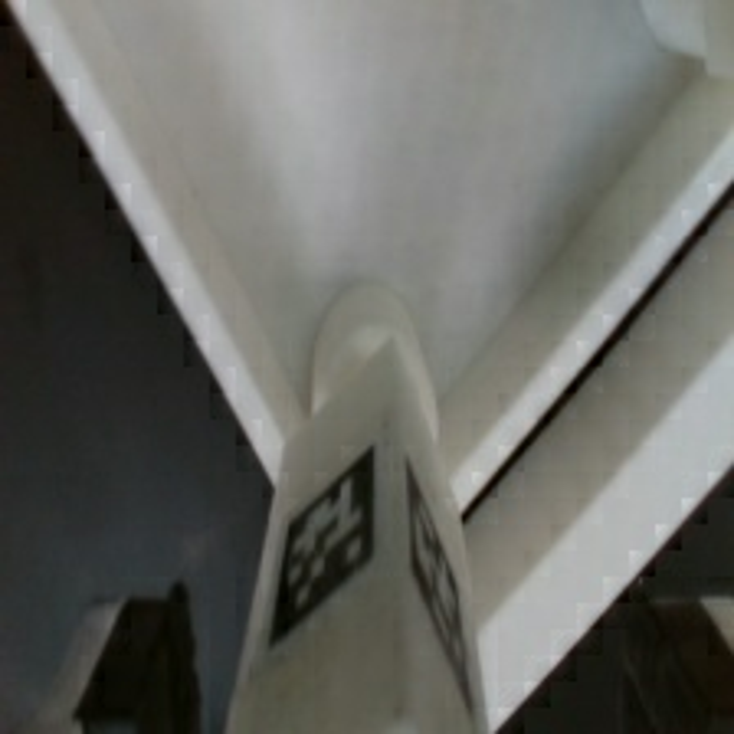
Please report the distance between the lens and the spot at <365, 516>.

3.3 in

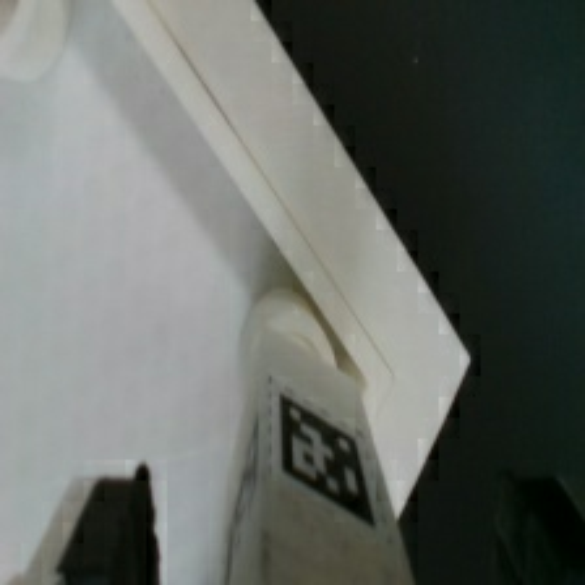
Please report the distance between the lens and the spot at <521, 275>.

7.0 in

